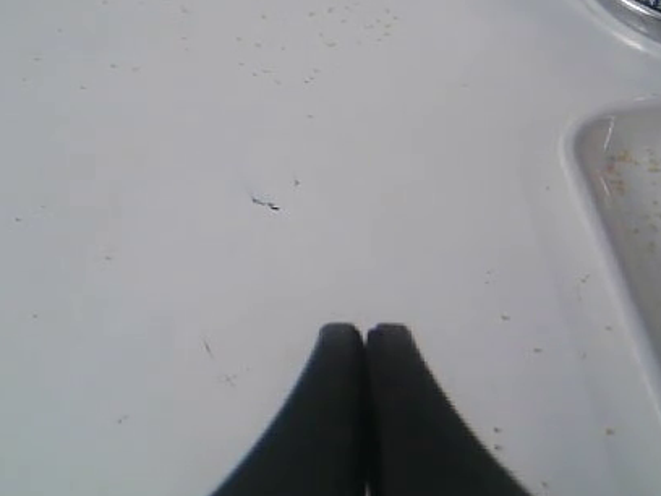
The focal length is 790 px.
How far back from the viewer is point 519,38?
37.8 centimetres

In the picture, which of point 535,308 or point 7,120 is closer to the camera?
point 535,308

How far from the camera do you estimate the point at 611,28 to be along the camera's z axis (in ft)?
1.228

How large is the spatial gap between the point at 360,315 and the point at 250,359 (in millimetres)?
40

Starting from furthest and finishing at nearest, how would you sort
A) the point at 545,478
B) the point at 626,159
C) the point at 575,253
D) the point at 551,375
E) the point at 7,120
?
the point at 7,120 > the point at 626,159 > the point at 575,253 > the point at 551,375 > the point at 545,478

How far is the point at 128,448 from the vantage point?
0.256 m

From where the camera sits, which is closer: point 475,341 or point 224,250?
point 475,341

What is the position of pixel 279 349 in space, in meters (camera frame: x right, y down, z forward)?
(-0.017, 0.034, 0.274)

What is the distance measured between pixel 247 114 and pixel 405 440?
0.292 m

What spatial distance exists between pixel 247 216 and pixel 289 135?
0.051 meters

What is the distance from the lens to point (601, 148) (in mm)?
319

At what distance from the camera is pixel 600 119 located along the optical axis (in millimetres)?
327

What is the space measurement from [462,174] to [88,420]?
16.5cm

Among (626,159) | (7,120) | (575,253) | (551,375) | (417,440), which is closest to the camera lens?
(417,440)

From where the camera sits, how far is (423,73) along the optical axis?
14.46 inches

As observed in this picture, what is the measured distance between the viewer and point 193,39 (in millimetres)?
407

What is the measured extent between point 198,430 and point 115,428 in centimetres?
2.7

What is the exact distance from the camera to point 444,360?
263mm

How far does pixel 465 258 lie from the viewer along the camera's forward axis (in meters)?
0.289

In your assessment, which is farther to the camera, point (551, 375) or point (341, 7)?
point (341, 7)

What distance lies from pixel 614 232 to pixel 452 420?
220 mm

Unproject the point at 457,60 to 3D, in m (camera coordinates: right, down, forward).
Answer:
(0.061, -0.089, 0.371)

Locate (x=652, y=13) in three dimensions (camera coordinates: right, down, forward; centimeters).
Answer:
(14.6, -10.6, 35.1)
